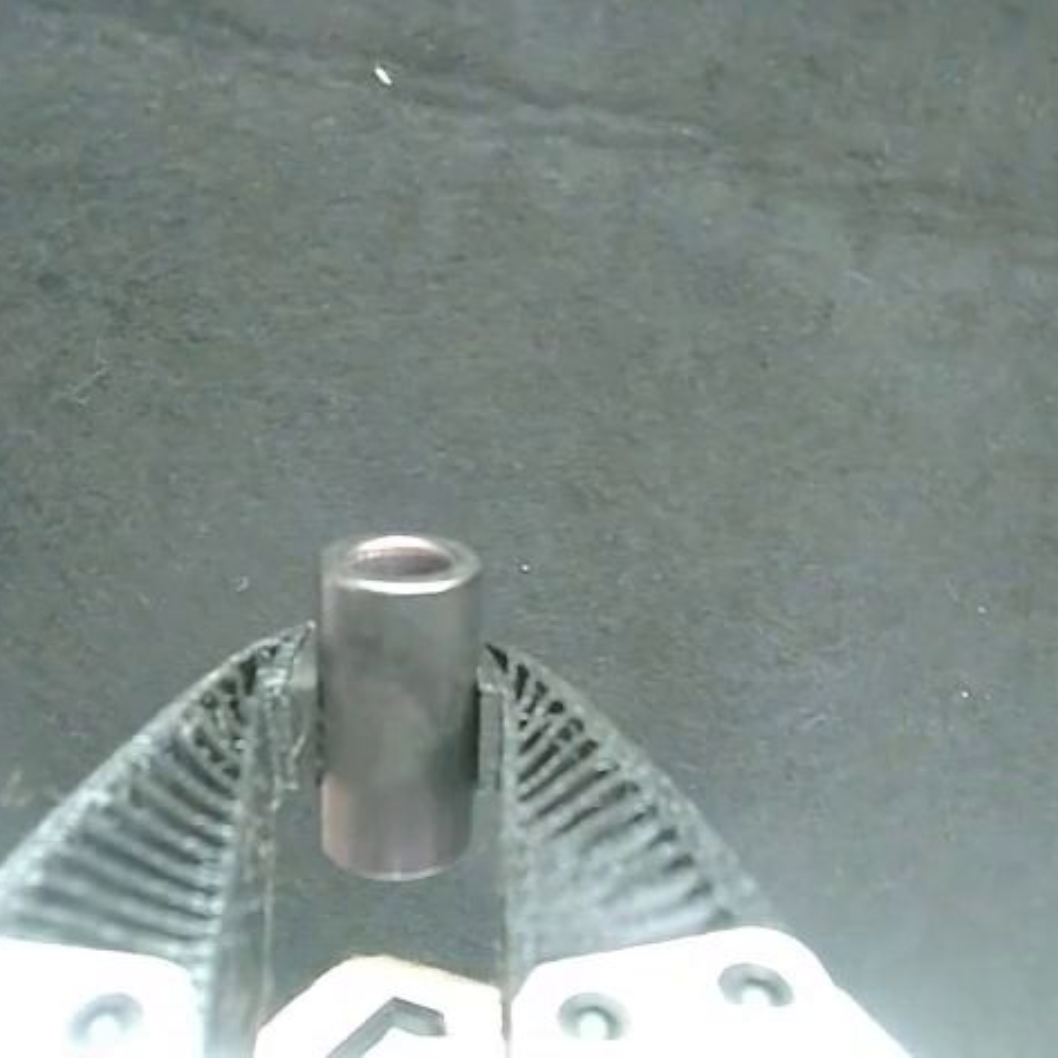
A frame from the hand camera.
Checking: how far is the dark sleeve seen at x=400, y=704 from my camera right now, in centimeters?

The depth is 12.0 centimeters.

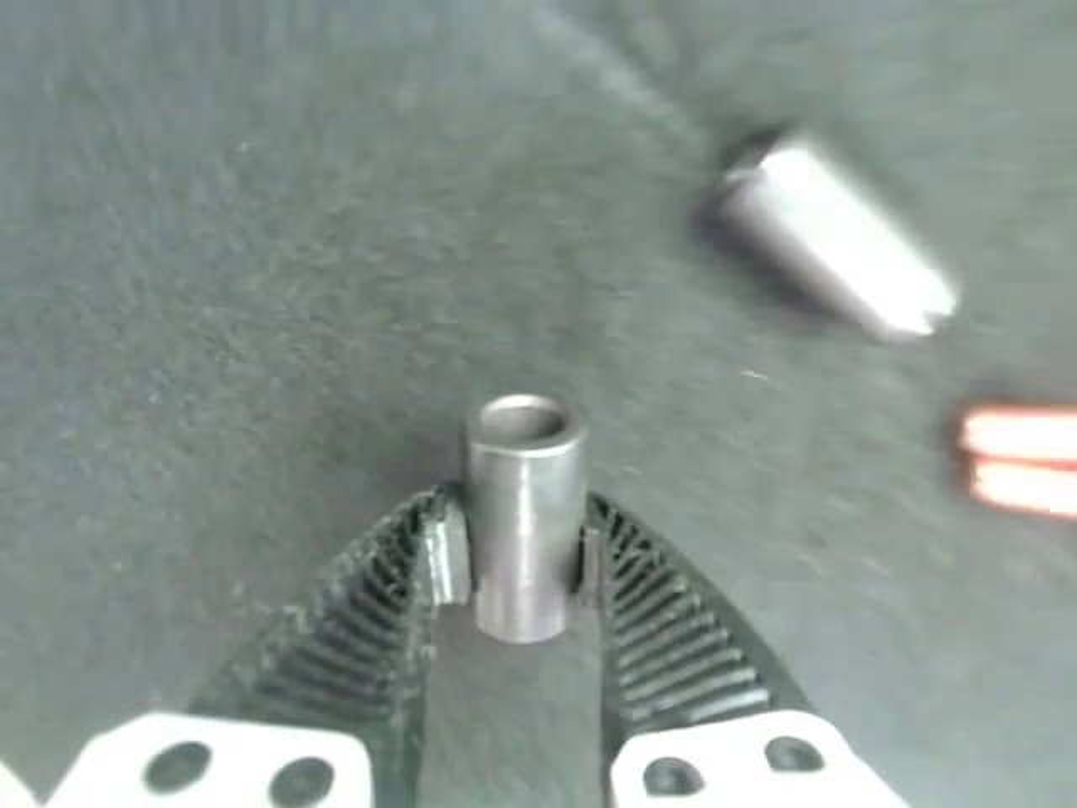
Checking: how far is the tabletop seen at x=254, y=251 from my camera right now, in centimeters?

The depth is 14.6 centimeters.

